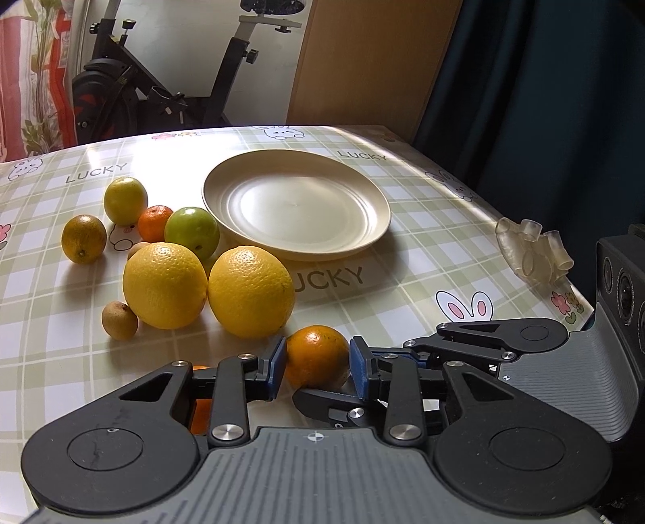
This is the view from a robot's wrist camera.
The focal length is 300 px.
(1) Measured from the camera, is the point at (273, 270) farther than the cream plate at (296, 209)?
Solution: no
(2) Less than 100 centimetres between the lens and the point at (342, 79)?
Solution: yes
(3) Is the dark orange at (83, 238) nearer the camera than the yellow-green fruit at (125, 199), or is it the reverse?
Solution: Pretty sure it's the dark orange.
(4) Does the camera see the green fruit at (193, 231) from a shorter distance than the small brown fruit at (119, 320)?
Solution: no
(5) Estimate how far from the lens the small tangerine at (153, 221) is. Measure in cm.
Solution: That's 22.2 centimetres.
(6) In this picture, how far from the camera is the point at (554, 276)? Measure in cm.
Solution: The camera is 31.9 centimetres from the point at (554, 276).
